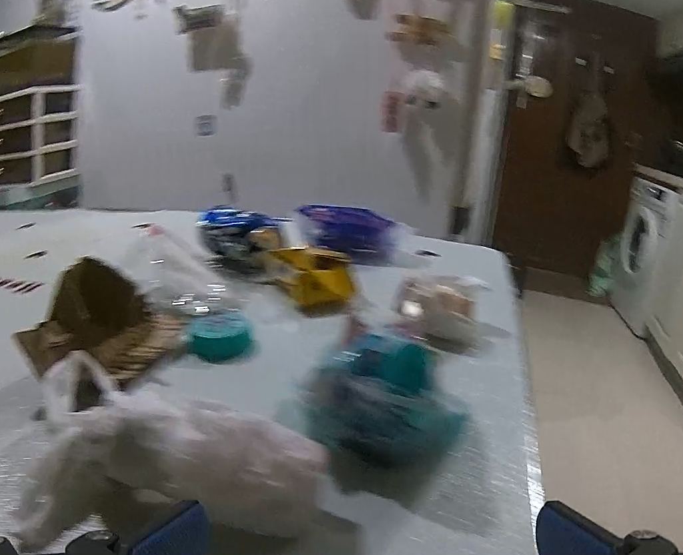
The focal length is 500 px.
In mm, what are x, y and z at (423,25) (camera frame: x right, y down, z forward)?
(177, -607, 1065)

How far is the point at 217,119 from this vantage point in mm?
1281

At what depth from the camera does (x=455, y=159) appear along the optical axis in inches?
45.89

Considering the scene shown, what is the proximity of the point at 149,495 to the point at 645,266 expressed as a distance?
8.869 feet

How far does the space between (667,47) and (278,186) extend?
269.5 centimetres

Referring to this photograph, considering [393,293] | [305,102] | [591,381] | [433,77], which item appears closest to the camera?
[393,293]

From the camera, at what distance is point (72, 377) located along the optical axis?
0.26 m

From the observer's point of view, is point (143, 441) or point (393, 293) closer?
point (143, 441)

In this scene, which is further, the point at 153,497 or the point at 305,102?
the point at 305,102

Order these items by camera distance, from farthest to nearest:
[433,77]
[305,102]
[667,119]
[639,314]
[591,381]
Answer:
[667,119] > [639,314] > [591,381] > [305,102] > [433,77]

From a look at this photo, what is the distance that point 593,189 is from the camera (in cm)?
293.0

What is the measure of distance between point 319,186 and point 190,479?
1.13 metres

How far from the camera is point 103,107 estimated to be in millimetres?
1352

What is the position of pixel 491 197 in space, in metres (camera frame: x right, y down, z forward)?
(0.919, -0.525, 3.017)

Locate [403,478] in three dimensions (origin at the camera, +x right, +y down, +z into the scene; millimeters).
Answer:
(31, 100, 233)

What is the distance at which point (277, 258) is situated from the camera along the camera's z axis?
0.49 metres

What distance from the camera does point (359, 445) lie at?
23.5 cm

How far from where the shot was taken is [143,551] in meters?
0.09

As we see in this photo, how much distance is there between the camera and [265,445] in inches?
7.41

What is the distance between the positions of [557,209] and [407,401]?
3164mm

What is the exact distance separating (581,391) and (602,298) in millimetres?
1319

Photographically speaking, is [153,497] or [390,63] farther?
[390,63]

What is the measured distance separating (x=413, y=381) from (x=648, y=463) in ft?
5.24
